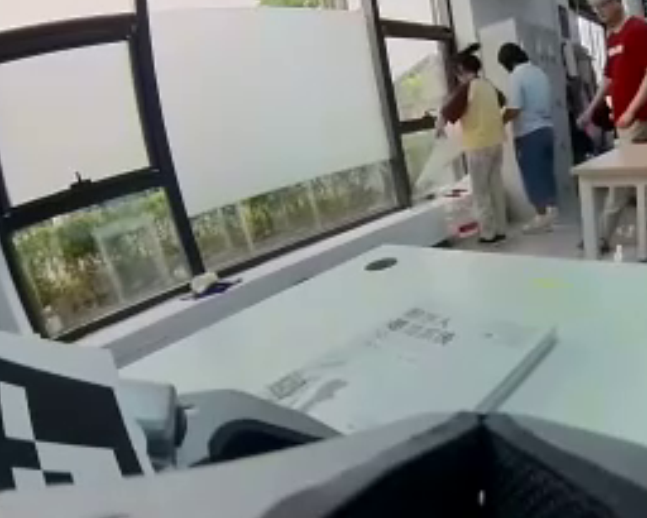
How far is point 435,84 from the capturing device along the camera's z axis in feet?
10.44

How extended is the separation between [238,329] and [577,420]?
469mm

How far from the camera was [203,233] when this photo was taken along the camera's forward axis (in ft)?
8.13

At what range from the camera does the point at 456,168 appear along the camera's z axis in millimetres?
3381

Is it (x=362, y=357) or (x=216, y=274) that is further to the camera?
(x=216, y=274)

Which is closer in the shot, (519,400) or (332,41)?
(519,400)

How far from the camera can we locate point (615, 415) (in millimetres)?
205

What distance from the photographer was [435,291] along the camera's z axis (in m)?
0.50

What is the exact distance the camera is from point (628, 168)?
0.98m

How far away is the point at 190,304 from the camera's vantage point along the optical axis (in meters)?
2.21

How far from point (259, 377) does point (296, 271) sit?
6.678 ft

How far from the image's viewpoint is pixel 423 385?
0.31 metres

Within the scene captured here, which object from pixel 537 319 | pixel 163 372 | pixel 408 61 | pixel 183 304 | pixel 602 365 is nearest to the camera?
pixel 602 365

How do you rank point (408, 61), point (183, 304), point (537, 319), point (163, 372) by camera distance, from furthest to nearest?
point (408, 61) > point (183, 304) > point (163, 372) > point (537, 319)

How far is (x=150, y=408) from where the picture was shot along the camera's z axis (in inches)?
5.73

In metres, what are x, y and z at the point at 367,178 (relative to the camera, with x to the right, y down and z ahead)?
(0.327, -0.637, 3.019)

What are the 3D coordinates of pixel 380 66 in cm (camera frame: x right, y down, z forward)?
(36.6, -151.5, 283.5)

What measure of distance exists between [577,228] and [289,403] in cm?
304.7

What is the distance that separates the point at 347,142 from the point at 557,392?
9.180 feet

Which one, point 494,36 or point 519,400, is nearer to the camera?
point 519,400

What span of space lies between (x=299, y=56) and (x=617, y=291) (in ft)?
8.89

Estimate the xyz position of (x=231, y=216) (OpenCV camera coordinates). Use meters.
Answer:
(-0.589, -0.264, 2.558)

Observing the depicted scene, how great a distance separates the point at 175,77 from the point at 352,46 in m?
1.32
